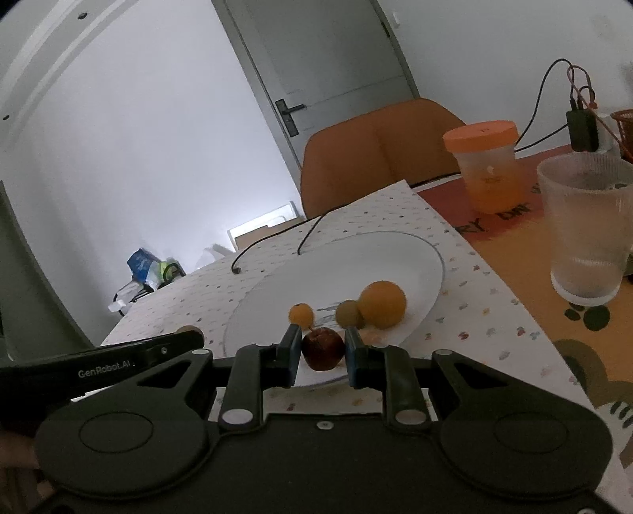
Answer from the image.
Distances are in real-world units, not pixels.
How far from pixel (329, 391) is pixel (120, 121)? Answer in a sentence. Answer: The straight-line distance between pixel (120, 121) and pixel (329, 391) is 213.0 centimeters.
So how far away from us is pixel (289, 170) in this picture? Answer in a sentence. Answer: Pixel (289, 170) has a depth from the camera of 163.0 centimeters.
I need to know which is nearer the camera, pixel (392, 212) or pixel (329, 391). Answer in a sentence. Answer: Checking pixel (392, 212) against pixel (329, 391), the one with less depth is pixel (329, 391).
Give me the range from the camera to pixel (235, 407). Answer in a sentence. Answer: The camera's distance to pixel (235, 407) comes out to 6.0 centimeters.
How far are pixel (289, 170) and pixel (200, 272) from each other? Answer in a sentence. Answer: The 3D distance between pixel (289, 170) and pixel (200, 272) comes to 118.1 centimeters.
